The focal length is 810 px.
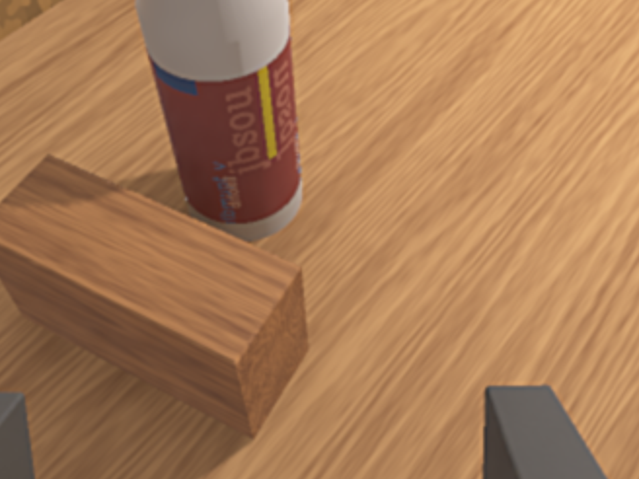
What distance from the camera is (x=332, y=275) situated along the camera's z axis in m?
0.385

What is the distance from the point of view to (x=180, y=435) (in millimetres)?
342

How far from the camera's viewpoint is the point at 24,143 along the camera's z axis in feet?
1.445

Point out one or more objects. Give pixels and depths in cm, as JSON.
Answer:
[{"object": "block", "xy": [150, 291], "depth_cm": 30.2}, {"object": "bottle", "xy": [219, 47], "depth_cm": 29.7}]

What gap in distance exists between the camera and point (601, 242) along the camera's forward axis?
1.281 feet
